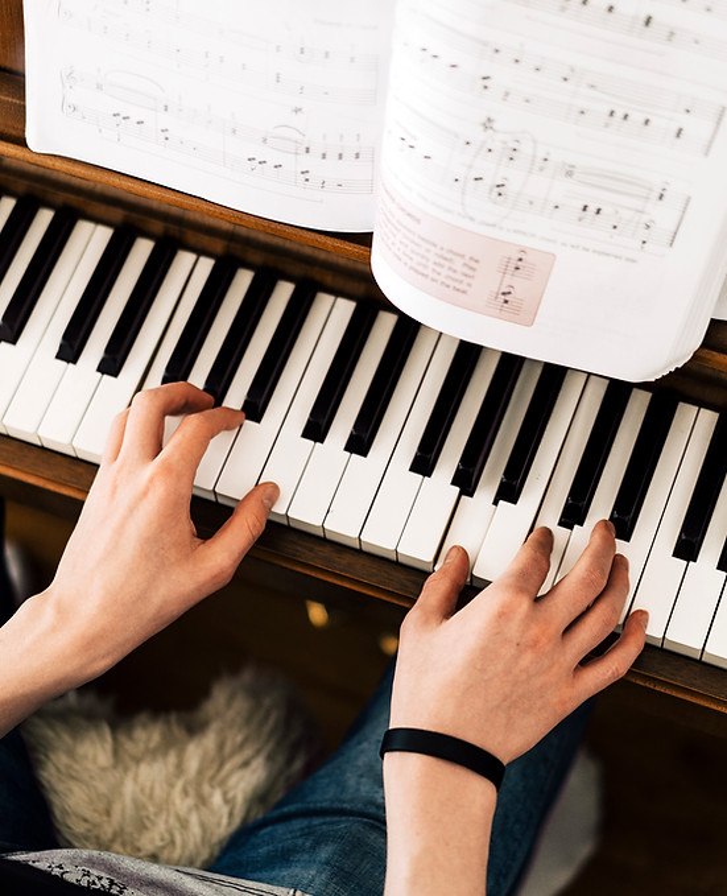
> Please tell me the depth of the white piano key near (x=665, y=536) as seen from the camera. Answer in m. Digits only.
0.776
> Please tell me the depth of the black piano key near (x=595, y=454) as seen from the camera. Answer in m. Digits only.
0.791
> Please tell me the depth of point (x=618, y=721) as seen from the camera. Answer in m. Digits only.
1.082
